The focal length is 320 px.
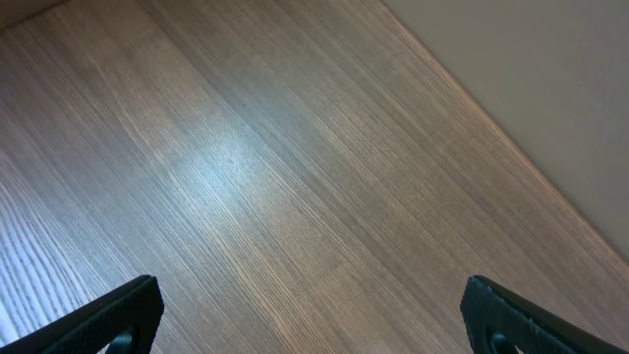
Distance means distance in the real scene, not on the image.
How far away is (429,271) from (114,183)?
1.226 feet

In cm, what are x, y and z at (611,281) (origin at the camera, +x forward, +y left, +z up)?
(39.0, -36.6, -12.8)

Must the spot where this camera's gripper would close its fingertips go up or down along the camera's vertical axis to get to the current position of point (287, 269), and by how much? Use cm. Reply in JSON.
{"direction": "down", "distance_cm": 6.7}

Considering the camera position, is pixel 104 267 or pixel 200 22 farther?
pixel 200 22

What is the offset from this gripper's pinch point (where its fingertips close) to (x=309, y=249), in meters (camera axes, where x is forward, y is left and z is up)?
(0.266, 0.006, -0.046)

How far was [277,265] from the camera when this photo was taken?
35.2 centimetres

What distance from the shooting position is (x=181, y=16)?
426 mm

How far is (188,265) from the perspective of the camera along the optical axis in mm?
342

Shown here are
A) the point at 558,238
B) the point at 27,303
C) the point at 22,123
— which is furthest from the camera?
the point at 558,238

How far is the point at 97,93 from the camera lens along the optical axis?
1.257 ft

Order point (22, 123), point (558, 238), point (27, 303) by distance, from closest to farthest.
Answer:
point (27, 303)
point (22, 123)
point (558, 238)

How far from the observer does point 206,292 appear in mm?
337

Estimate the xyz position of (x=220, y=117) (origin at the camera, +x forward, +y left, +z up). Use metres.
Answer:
(0.392, 0.117, 0.075)

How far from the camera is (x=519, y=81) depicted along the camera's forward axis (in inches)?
14.76

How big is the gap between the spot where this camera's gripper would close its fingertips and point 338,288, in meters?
0.274

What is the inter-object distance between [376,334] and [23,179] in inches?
16.65

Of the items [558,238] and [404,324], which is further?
[558,238]

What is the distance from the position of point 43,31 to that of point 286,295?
0.442 metres

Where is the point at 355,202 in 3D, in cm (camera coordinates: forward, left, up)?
(38.2, -4.7, -2.8)

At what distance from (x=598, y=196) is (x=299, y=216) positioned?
0.360 m

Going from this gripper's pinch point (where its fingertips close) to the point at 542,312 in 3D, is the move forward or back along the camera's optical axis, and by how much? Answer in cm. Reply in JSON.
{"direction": "back", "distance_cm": 2.5}

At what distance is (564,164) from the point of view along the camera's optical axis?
39.2 cm

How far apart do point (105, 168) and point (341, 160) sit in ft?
0.896

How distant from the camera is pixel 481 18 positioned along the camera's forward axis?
0.367 m

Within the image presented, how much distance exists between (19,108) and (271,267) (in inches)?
13.68

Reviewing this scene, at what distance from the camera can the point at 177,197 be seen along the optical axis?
1.183 feet
